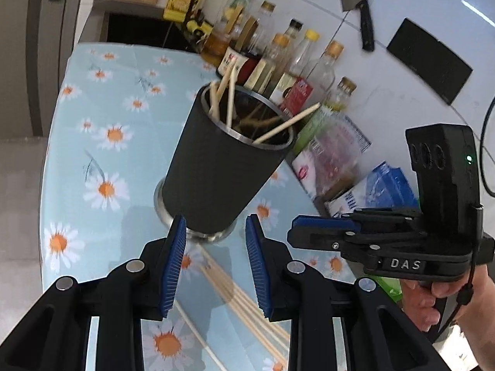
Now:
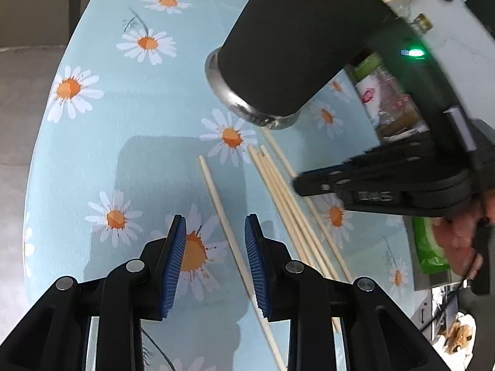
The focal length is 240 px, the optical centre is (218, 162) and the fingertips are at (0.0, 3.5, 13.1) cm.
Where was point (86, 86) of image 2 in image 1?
[71, 239]
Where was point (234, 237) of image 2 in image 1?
[197, 331]
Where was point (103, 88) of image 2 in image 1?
[83, 239]
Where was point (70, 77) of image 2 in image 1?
[57, 233]
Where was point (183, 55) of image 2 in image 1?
[135, 195]
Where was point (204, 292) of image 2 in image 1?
[184, 366]
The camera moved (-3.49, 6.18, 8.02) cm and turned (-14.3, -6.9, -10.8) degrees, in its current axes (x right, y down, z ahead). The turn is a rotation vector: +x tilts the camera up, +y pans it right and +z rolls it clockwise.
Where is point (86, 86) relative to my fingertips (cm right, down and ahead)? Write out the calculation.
In image 1: (71, 239)
Lens distortion: too large to triangulate
Depth by eye ~ 17.4 cm
Right of the camera ~ -11.2 cm
Down from the camera ~ -6.5 cm
Offset = (right, down, depth) - fingertips = (-11.2, -6.5, 17.4) - (0.0, 3.5, 13.1) = (-11.2, -10.0, 4.3) cm
Between the fingers? no
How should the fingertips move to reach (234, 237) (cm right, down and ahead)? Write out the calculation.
In image 1: (197, 331)
Lens distortion: too large to triangulate
Depth by eye ~ 17.1 cm
Right of the camera ~ 1.2 cm
Down from the camera ~ 5.6 cm
Offset = (right, down, depth) - fingertips = (1.2, 5.6, 17.1) - (0.0, 3.5, 13.1) = (1.2, 2.1, 4.0) cm
Between the fingers? no
